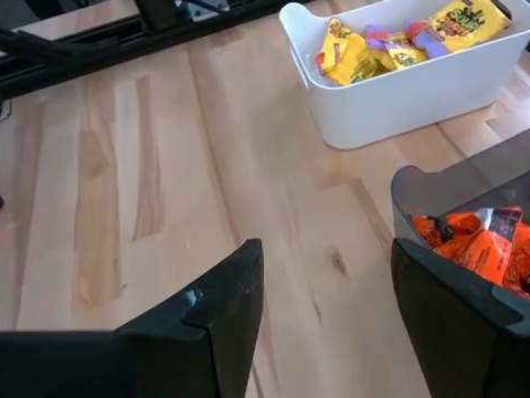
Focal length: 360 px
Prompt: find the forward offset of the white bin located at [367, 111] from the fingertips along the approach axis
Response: That'd be 20.5 cm.

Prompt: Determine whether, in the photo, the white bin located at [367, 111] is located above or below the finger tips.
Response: The white bin located at [367, 111] appears above the finger tips in the photo.

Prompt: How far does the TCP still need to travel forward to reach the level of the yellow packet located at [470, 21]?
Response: Approx. 26.9 cm.

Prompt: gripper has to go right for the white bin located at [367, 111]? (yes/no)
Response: Yes

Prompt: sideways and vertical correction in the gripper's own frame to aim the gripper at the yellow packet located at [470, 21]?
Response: Move 14.4 cm to the right and 9.1 cm up.

